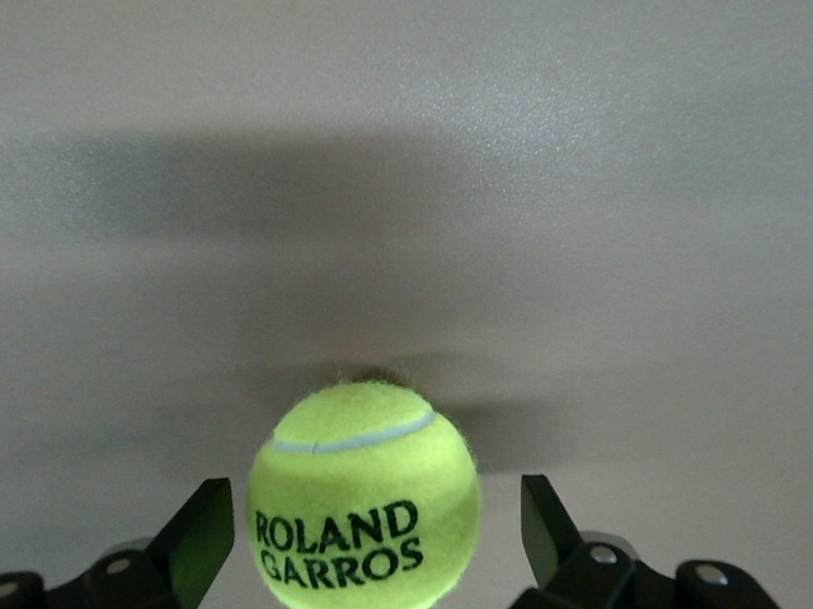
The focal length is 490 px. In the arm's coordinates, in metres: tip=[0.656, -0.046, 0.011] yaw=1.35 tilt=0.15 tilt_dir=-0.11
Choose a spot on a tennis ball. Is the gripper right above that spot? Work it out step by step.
Tennis ball: at (365, 497)
Going straight down, the gripper lands at: (377, 485)
Gap right in the image ≈ 0.000 m
Gap up in the image ≈ 0.025 m, ignoring height (the point only appears below the landing spot because of the viewpoint)
Image right, in the arm's axes = (cos(yaw), sin(yaw)) = (cos(1.35), sin(1.35)) = (0.219, 0.976)
Image up, in the arm's axes = (-sin(yaw), cos(yaw)) = (-0.976, 0.219)
Move = gap right · image right + gap up · image up = 0.000 · (0.219, 0.976) + 0.025 · (-0.976, 0.219) = (-0.024, 0.005) m
Target = tip + move = (0.656, -0.046) + (-0.024, 0.005) = (0.632, -0.041) m
Distance to move = √((-0.024)² + 0.005²) = 0.025 m
Lined up (within 0.02 m)? 0.025 ≥ 0.02, so no
